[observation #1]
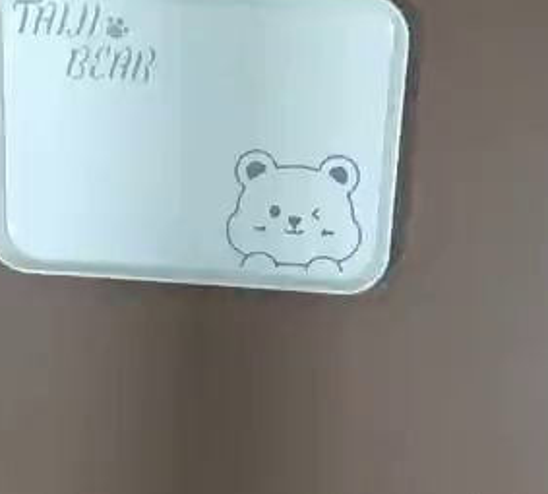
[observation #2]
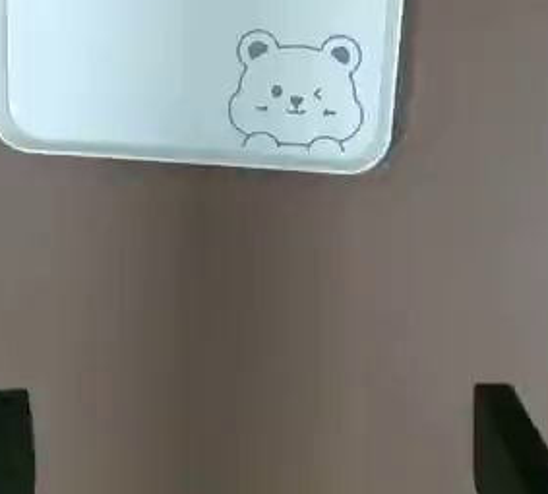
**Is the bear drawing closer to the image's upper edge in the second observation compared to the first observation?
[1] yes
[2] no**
[1]

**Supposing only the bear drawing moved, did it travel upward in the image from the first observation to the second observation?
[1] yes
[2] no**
[1]

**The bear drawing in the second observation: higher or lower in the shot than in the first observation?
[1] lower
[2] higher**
[2]

